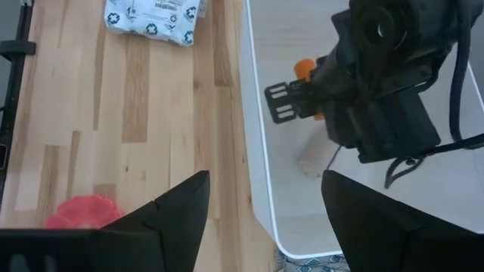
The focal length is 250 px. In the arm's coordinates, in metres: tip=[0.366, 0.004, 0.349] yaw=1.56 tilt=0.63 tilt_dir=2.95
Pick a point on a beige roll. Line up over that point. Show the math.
Beige roll: at (313, 160)
Going straight down, the gripper lands at: (222, 197)
Offset right in the picture ≈ 0.165 m
Offset up in the picture ≈ 0.067 m
Picture right, in the arm's axes = (cos(yaw), sin(yaw)) = (cos(1.56), sin(1.56)) = (0.011, 1.000)
Picture up, in the arm's axes = (-sin(yaw), cos(yaw)) = (-1.000, 0.011)
Move = offset right × picture right + offset up × picture up = 0.165 × (0.011, 1.000) + 0.067 × (-1.000, 0.011) = (-0.065, 0.166) m
Target = tip + move = (0.366, 0.004) + (-0.065, 0.166) = (0.301, 0.170) m
Distance to move = √((-0.065)² + 0.166²) = 0.178 m
Lined up before the move (within 0.02 m)? 0.178 ≥ 0.02, so no
